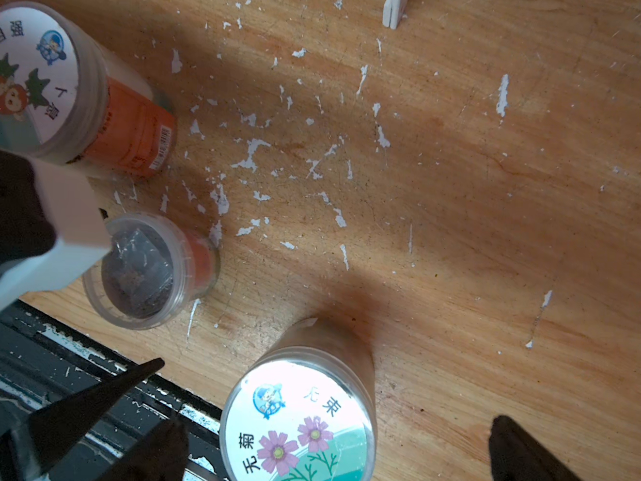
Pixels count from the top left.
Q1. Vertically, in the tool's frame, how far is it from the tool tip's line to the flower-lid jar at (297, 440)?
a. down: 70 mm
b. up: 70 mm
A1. a

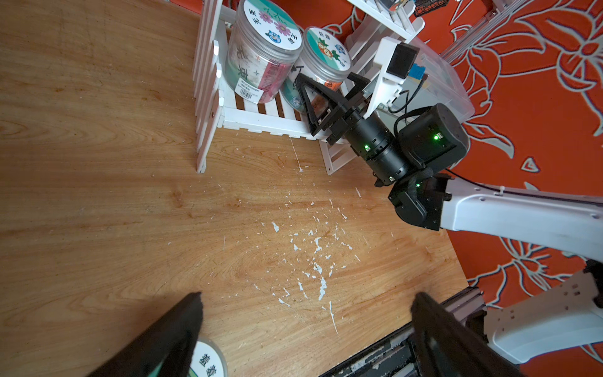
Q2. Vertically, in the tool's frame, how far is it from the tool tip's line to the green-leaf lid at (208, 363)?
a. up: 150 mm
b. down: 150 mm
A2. b

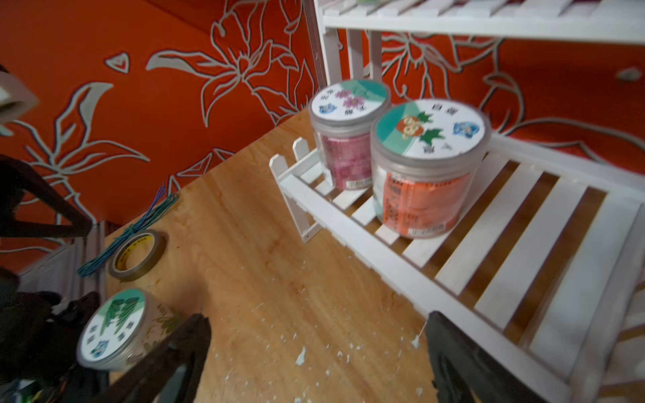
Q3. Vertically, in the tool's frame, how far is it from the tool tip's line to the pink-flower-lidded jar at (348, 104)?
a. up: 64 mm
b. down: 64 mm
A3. a

